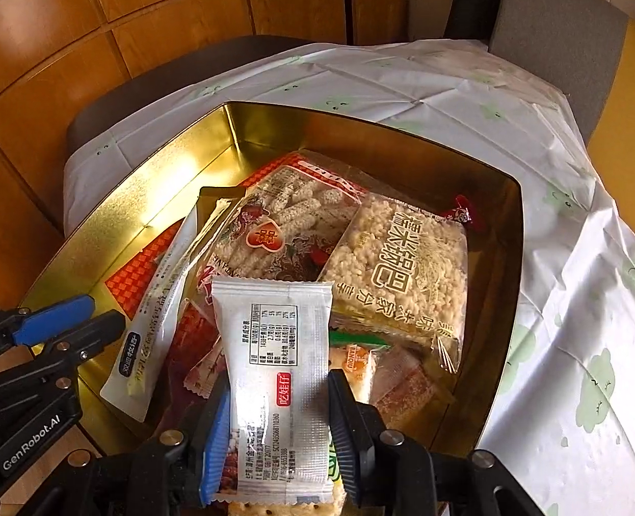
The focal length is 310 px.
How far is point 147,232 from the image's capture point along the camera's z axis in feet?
0.798

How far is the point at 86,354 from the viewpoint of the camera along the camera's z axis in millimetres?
113

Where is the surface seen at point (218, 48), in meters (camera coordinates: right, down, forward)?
(-0.216, -0.519, 0.611)

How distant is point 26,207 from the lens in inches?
22.43

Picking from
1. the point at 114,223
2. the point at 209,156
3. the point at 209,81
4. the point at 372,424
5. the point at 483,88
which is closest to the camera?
the point at 372,424

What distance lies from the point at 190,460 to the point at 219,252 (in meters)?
0.158

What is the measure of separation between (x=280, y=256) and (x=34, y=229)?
88.6 centimetres

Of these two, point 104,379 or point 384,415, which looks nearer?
point 384,415

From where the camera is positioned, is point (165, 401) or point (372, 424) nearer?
point (372, 424)

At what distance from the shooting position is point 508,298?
0.146 metres

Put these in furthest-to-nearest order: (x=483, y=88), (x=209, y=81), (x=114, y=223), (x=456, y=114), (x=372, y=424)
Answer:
(x=209, y=81) > (x=483, y=88) > (x=456, y=114) > (x=114, y=223) > (x=372, y=424)

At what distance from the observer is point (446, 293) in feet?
0.475

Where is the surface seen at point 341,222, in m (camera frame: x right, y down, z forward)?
(0.017, -0.025, 0.219)

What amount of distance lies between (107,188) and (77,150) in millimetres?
186

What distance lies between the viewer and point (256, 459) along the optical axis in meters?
0.095

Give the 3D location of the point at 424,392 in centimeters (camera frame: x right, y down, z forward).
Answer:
(5.1, 6.1, 13.0)

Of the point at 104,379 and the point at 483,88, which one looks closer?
the point at 104,379

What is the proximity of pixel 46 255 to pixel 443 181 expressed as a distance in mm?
1031

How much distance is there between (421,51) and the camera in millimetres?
530

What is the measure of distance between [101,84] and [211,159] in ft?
1.961

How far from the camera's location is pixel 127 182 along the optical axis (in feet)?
0.702

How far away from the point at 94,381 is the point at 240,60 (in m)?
0.594

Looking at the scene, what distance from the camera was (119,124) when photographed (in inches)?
15.68
